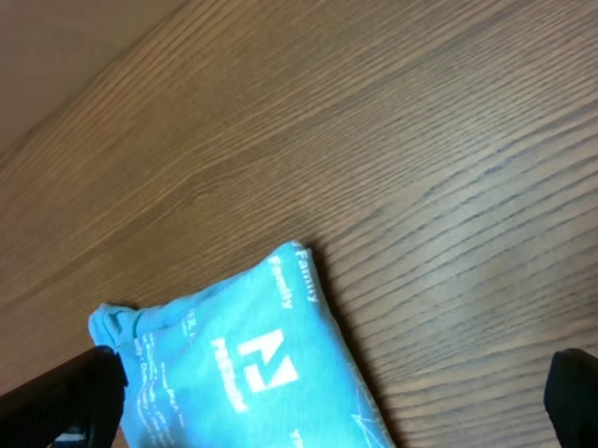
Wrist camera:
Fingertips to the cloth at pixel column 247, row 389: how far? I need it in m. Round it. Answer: ~0.27 m
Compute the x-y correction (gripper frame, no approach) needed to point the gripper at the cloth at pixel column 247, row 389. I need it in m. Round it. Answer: 0.07 m to the left, 0.19 m down
